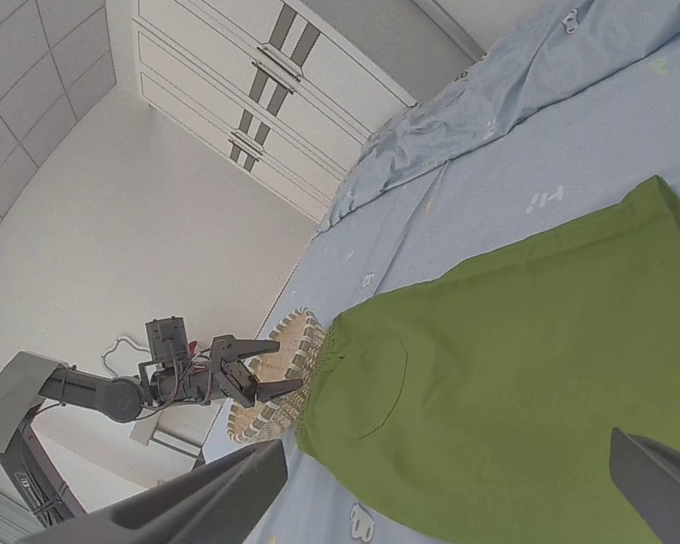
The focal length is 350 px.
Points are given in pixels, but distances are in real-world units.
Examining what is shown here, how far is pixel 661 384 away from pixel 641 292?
0.229 ft

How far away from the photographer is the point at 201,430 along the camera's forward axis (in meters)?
3.308

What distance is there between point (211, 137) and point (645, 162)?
8.551 ft

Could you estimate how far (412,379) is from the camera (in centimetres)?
34.6

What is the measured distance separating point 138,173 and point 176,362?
11.440ft

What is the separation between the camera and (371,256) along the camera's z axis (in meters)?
0.745

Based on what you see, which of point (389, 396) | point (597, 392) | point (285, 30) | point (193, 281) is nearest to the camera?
point (597, 392)

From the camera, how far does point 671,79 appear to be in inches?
9.58

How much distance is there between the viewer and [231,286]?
351.3cm

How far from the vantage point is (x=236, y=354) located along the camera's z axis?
0.475 metres

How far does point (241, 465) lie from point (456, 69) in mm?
1711

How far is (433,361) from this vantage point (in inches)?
13.09

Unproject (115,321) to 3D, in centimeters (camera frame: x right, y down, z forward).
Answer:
(-216.7, 45.0, 320.5)

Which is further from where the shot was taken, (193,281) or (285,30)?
(193,281)

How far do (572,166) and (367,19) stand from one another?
1288 mm

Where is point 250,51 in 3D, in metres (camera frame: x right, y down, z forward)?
(-0.456, -0.994, 1.484)

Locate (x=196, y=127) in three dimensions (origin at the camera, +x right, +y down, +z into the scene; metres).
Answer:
(-1.039, -0.985, 2.373)

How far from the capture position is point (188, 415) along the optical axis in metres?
3.269

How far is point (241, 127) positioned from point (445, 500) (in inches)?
88.76

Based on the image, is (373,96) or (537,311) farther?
(373,96)

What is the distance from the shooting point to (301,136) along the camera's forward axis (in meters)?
1.883

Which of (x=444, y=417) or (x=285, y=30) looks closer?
(x=444, y=417)

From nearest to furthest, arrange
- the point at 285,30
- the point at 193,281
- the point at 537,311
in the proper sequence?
1. the point at 537,311
2. the point at 285,30
3. the point at 193,281
